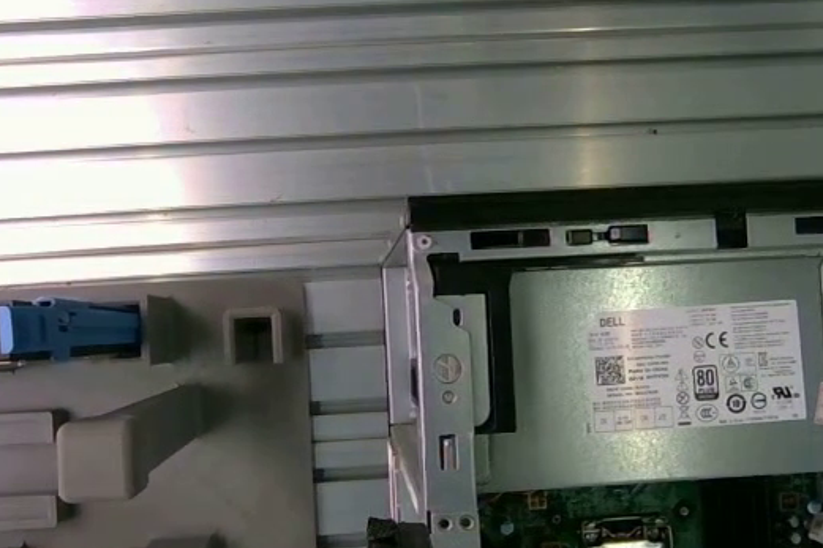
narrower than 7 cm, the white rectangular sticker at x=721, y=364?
Yes.
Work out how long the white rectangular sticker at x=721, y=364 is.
It measures roughly 7.6 cm.
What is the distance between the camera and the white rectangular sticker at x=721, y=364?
Roughly 21.7 cm from the viewpoint.
